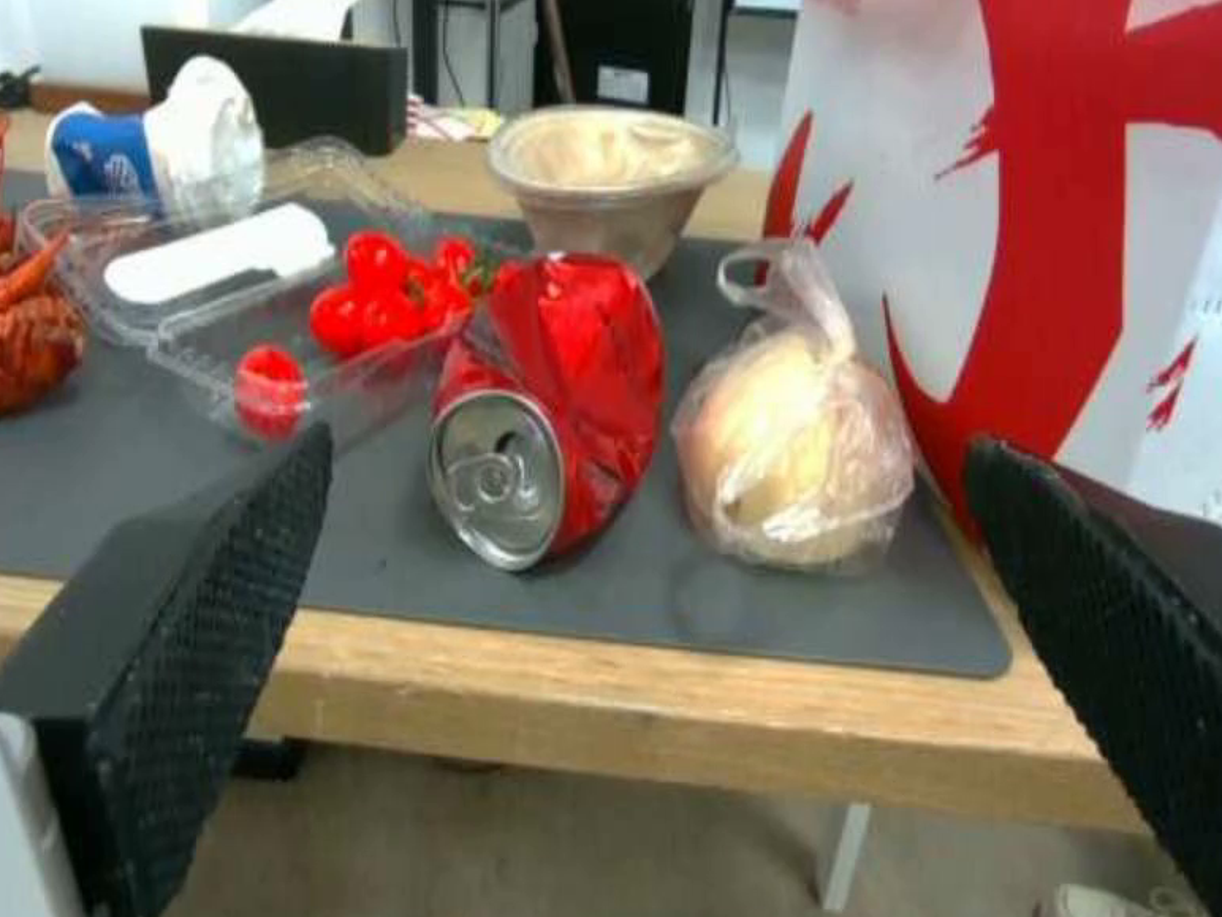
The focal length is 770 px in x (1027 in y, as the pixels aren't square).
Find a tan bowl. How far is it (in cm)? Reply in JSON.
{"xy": [621, 156], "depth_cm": 56.3}
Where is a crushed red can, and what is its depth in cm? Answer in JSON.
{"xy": [589, 325], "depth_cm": 32.7}
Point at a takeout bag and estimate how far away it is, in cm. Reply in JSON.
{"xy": [1059, 116], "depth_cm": 25.1}
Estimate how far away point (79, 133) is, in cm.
46.2
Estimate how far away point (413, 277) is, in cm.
39.4
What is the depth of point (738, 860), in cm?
112.4
